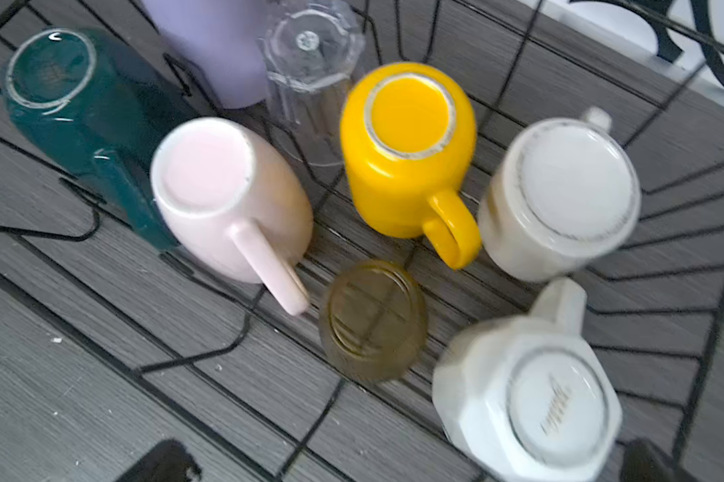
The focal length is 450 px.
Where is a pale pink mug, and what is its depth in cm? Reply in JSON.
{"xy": [226, 195], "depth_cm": 22.7}
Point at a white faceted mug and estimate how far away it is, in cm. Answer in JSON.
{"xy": [527, 396], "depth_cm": 19.8}
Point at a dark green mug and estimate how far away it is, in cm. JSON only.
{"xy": [80, 98], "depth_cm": 23.2}
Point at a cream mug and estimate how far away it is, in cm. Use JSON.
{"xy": [559, 199], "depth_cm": 25.7}
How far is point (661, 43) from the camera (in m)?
0.44
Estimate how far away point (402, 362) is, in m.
0.24
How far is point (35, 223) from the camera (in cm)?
35.4
